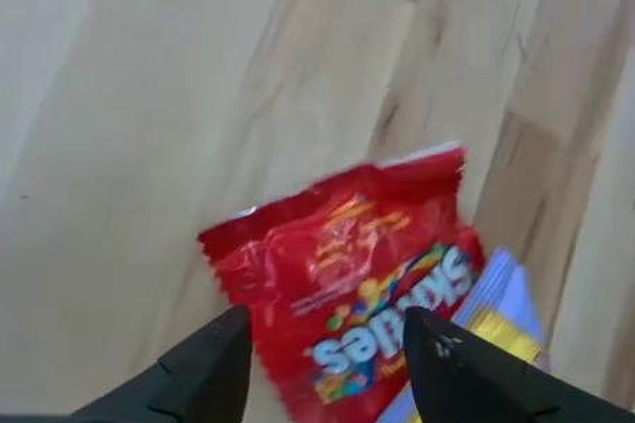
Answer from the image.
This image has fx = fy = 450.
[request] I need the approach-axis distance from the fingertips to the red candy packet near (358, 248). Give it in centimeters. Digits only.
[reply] 2.5
